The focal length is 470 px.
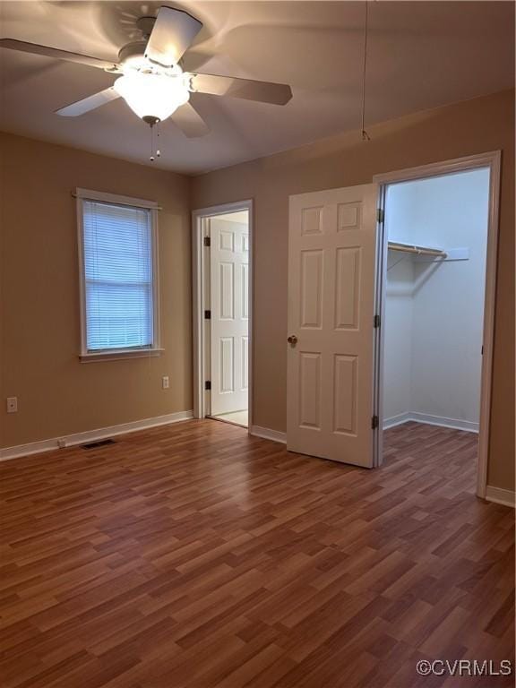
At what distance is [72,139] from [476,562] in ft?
13.3

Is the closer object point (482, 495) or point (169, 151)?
point (482, 495)

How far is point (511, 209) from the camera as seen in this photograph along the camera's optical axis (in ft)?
9.29

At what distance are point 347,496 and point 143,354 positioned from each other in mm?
2525

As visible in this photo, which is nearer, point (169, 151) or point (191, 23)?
point (191, 23)

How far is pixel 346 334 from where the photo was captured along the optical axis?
3.66 metres

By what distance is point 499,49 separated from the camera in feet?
7.62

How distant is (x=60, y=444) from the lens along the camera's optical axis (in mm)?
4098

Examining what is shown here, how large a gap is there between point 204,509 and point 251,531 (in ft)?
1.33

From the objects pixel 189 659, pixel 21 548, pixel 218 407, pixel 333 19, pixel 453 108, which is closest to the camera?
pixel 189 659

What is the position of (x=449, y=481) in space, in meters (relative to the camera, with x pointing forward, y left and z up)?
(3.38, -1.38, -0.99)

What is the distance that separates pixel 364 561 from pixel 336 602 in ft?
1.21

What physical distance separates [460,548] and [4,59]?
3525 mm

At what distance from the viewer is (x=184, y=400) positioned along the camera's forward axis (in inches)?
202

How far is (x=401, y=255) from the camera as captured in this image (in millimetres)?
4781

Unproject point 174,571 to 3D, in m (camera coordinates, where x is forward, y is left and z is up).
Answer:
(2.26, 0.40, -1.10)

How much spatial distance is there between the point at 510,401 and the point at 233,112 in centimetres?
262

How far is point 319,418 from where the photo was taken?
3867mm

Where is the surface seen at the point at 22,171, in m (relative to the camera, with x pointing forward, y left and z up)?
(3.76, 1.89, 1.39)

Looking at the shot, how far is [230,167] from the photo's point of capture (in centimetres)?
455

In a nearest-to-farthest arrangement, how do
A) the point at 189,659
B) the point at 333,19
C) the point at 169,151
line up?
the point at 189,659 < the point at 333,19 < the point at 169,151

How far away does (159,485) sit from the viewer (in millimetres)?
3291

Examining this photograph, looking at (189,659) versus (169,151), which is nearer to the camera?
(189,659)
